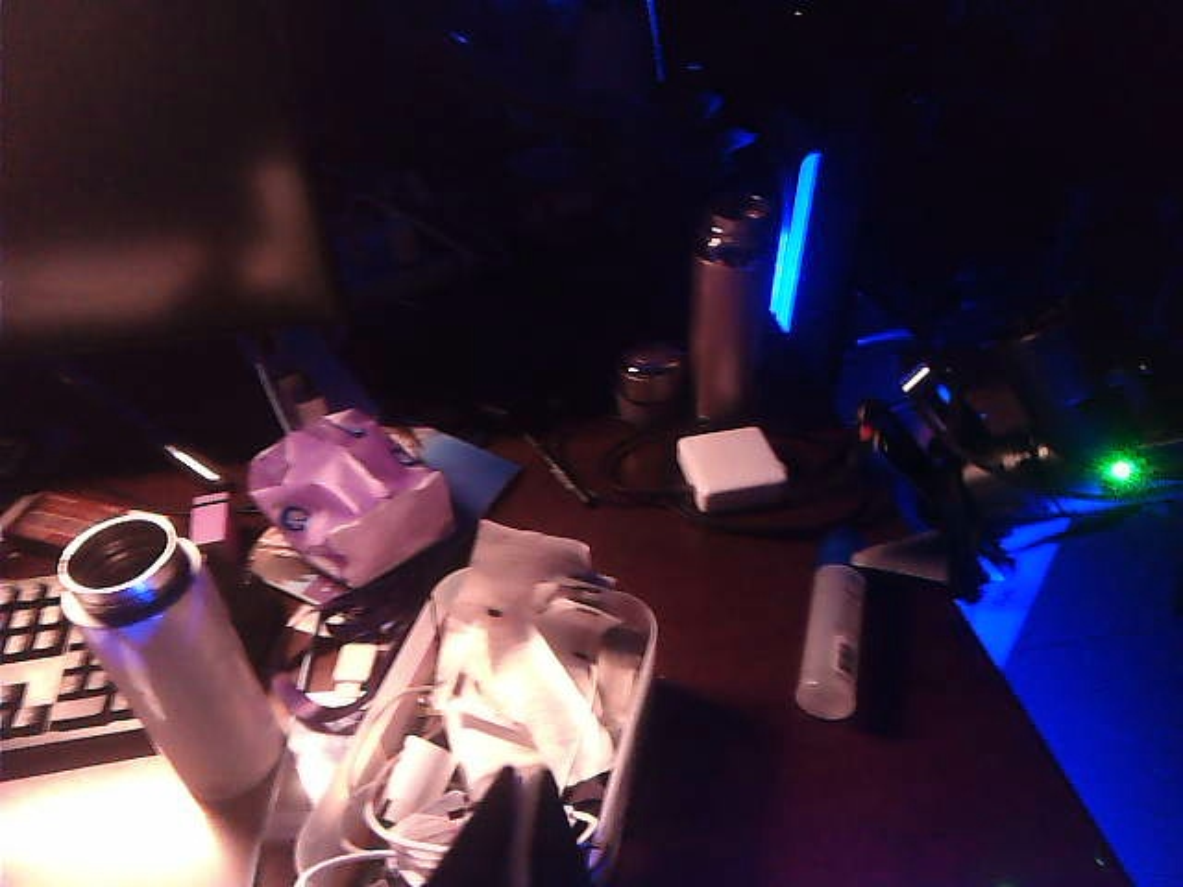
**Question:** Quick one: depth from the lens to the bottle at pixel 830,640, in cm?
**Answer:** ~58.3 centimeters

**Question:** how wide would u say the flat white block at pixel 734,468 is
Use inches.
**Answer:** ~3.5 inches

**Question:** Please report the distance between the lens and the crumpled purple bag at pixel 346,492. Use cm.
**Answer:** ~63.3 centimeters

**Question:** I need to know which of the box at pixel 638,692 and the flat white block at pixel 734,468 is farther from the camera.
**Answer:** The flat white block

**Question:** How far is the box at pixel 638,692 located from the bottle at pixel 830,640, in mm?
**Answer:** ~157 millimeters

